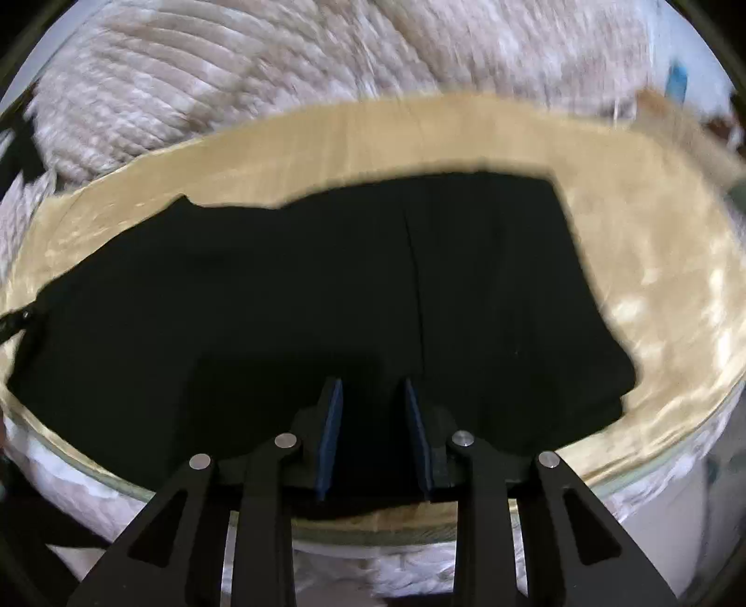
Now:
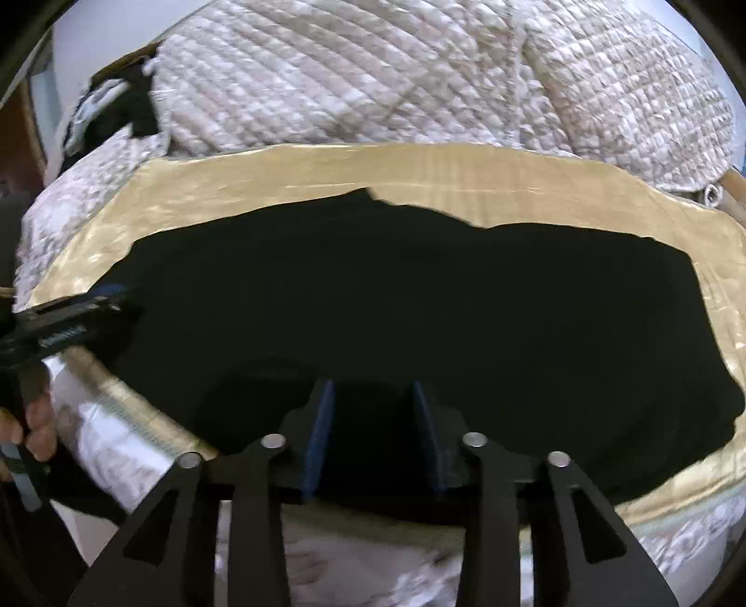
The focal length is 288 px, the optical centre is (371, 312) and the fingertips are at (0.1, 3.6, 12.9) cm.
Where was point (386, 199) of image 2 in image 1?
[199, 202]
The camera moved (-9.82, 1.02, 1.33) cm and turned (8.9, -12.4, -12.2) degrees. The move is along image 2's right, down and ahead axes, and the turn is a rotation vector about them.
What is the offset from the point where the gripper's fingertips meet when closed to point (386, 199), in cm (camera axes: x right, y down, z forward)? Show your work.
Same point in image 1: (199, 202)
Lens distortion: too large to triangulate
Depth by eye ≈ 26.3 cm
Right of the camera ≈ 1.5 cm
Down from the camera ≈ -10.9 cm
From the fingertips = (right, down, depth) - fingertips = (1.5, -10.9, 26.3) - (0.1, 3.6, 12.9) = (1.4, -14.5, 13.4) cm
Would closing now pinch that exact spot? no
